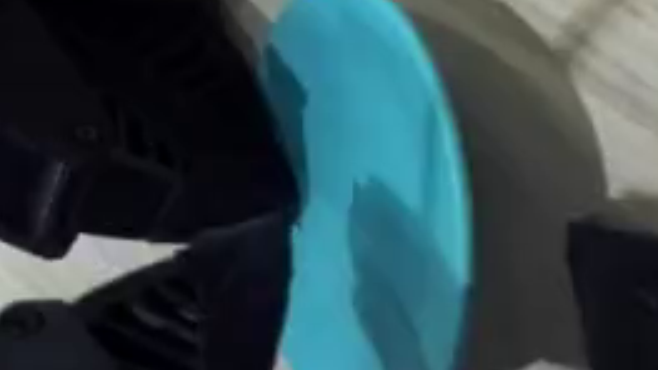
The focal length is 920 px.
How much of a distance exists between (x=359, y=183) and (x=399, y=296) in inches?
1.23

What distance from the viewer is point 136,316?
16.1 cm

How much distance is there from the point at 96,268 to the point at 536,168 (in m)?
0.20

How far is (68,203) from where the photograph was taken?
0.21 metres

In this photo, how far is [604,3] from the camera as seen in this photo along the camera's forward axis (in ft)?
0.64

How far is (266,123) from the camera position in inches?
9.99

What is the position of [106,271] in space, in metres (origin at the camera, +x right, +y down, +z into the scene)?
(-0.081, 0.032, 0.348)

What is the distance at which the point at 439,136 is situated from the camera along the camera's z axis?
18.9cm

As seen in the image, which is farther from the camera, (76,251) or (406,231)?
(76,251)

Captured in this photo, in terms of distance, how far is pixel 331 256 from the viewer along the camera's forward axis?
0.24 m

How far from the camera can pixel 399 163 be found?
20.7cm

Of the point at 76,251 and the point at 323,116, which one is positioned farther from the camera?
the point at 76,251

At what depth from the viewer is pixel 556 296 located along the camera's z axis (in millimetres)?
225

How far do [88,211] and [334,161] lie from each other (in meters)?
0.06

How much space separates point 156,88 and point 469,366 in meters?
0.11

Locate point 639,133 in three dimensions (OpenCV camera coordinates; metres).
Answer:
(0.069, -0.011, 0.198)

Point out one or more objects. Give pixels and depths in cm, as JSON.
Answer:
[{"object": "plate", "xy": [369, 206], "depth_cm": 22.4}]

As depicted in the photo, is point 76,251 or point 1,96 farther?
point 76,251
